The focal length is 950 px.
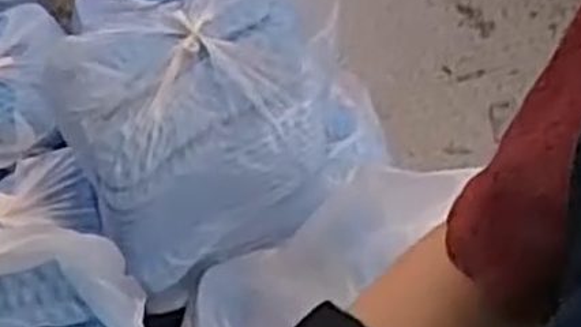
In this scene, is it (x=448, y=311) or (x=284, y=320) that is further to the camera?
(x=284, y=320)

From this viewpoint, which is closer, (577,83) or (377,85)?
(577,83)

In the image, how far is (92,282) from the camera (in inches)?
33.05

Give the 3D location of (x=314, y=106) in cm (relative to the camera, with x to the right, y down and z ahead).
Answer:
(2.4, -6.1, 104.5)

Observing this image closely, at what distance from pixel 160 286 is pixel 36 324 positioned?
9.43 inches

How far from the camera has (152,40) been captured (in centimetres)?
110.2

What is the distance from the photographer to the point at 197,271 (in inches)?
42.55

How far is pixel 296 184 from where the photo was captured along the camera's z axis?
3.488 ft

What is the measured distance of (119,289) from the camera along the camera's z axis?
834 mm

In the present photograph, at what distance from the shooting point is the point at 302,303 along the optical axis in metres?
1.078

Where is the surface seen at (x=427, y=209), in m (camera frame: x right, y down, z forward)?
(0.144, 0.050, 1.037)

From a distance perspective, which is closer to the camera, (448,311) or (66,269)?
(448,311)

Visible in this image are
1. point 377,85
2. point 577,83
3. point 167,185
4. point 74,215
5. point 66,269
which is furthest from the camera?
point 377,85

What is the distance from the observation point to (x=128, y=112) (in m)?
1.035

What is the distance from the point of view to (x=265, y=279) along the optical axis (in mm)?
1079

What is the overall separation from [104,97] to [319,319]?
0.670m

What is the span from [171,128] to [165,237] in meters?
0.122

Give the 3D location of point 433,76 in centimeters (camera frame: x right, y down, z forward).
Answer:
(23.6, -14.5, 165.2)

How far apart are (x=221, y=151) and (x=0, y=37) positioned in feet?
1.664

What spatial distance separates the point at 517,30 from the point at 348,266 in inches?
32.88

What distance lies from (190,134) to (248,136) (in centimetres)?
6.4

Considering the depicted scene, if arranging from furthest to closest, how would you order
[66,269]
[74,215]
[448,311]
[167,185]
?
1. [74,215]
2. [167,185]
3. [66,269]
4. [448,311]

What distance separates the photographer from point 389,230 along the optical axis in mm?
1056
